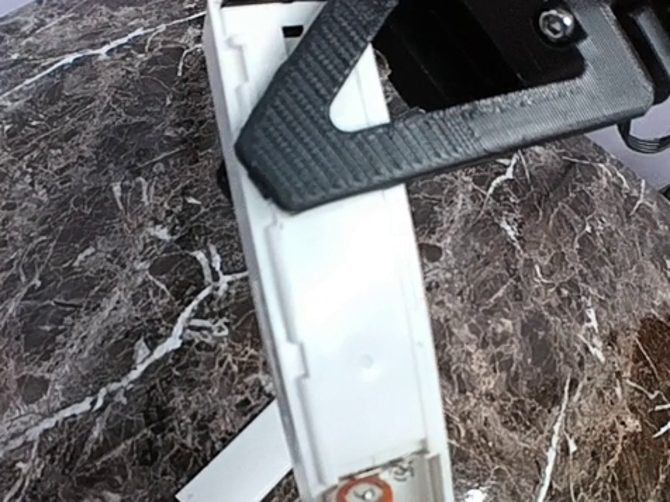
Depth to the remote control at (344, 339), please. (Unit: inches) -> About 3.2 in from the camera.
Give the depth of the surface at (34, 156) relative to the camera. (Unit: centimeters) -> 27.5 cm from the camera.
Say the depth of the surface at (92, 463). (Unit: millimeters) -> Its depth is about 185 mm.
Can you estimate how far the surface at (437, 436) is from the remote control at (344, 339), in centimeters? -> Estimated: 2.9 cm.
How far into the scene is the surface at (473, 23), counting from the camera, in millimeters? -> About 99 mm.
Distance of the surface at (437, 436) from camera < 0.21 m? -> Yes
